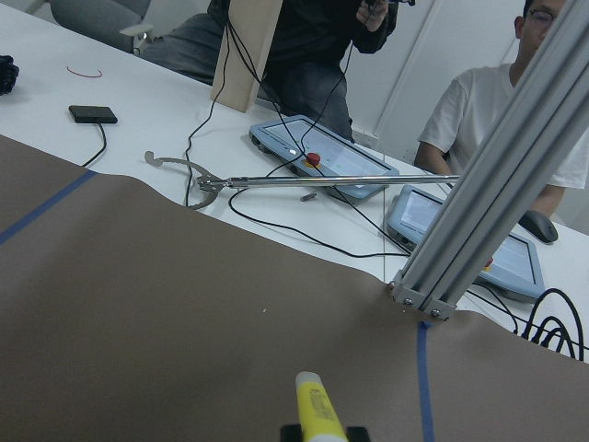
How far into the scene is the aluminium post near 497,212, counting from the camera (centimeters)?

Its depth is about 40.0 cm.

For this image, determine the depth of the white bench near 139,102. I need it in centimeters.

Roughly 91.2 cm.

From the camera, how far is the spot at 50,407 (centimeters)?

The camera is 27.4 cm from the spot at 50,407.

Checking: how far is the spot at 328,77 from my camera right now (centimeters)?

The depth is 128.7 cm.

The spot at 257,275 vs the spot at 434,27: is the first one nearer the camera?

Yes.

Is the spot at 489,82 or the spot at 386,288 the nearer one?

The spot at 386,288 is closer to the camera.

